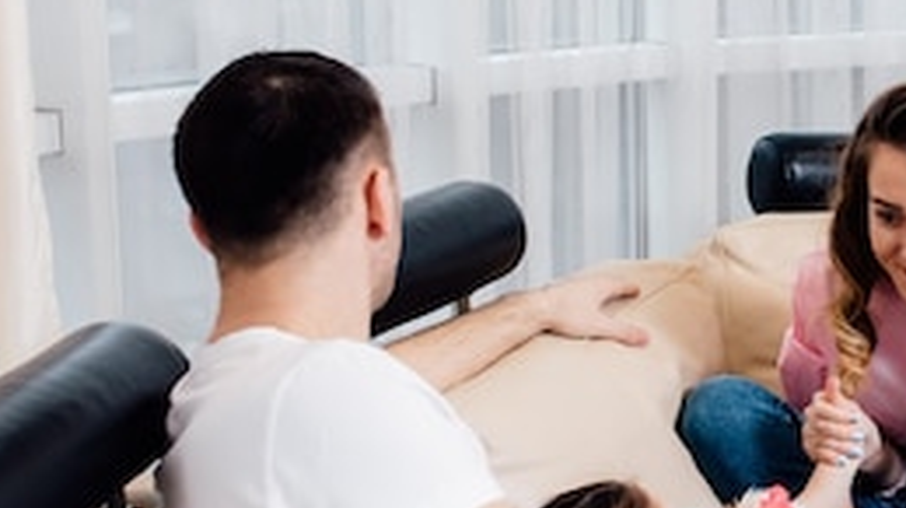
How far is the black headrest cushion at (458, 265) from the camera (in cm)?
234.0
